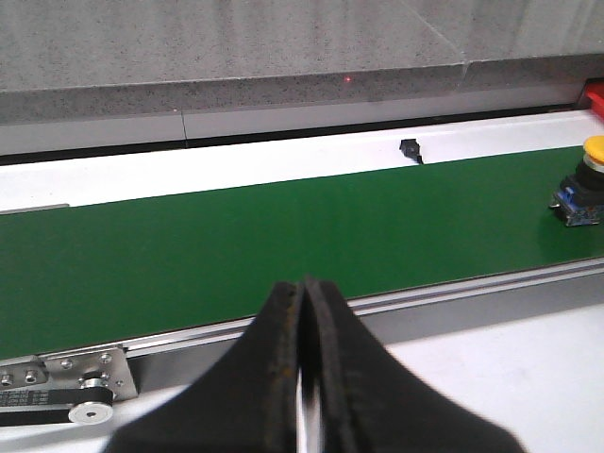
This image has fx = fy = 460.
Give me the depth of the spot at pixel column 416, row 416. I need it in centimetres. No need to be exact.
Close to 6cm.
Find the distance between the spot at pixel column 23, row 411 and the spot at pixel column 98, row 152. I need it in centimetres. No need to be exact.
Estimated: 36cm.
Depth reading at the spot at pixel column 520, row 439? I need it in centimetres. No need to be exact.
The spot at pixel column 520, row 439 sits about 34cm away.
